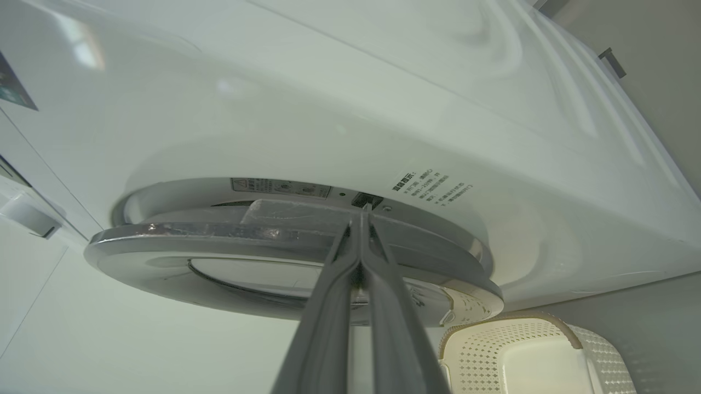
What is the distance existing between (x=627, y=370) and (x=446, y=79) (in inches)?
18.01

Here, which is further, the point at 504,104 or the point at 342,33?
the point at 504,104

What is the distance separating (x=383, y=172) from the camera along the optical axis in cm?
17.4

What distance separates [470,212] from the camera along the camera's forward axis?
20.3 centimetres

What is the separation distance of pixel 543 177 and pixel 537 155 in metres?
0.018

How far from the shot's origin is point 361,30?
0.512 feet

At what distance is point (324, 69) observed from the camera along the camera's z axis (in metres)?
0.135

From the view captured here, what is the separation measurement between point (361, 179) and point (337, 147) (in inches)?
1.11

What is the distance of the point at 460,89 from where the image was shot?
0.580 feet

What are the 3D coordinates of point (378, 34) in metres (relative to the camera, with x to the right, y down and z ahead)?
(0.017, -0.110, 0.163)

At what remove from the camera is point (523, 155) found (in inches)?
7.14

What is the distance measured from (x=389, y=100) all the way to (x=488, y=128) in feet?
0.244

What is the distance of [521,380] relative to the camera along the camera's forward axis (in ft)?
1.473

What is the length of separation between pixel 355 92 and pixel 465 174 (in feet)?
0.281

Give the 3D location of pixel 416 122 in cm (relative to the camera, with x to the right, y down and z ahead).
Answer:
(3.7, -5.1, 14.9)

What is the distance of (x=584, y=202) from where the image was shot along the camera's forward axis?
0.195m

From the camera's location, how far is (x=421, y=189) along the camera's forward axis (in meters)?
0.183

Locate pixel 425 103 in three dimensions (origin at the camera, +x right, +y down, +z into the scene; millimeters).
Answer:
(44, -65, 156)

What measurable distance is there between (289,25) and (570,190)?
21.2 centimetres
